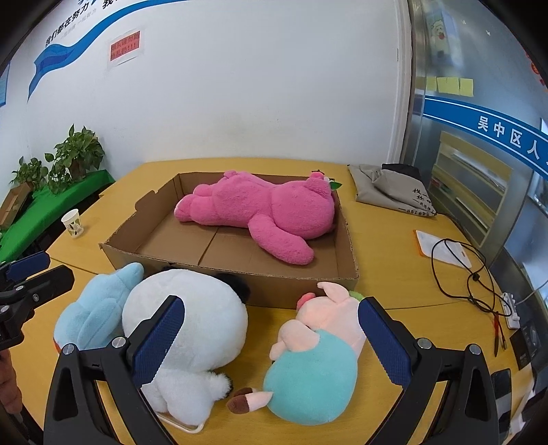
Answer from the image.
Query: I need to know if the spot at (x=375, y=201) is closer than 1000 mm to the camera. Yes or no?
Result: yes
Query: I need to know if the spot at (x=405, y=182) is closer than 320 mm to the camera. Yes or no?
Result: no
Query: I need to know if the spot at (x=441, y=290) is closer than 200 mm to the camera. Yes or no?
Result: no
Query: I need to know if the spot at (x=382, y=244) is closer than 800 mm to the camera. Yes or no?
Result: yes
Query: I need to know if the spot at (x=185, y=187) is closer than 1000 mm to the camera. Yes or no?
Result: yes
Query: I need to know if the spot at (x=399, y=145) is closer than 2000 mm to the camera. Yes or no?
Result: yes
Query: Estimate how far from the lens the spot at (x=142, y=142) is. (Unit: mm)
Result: 906 mm
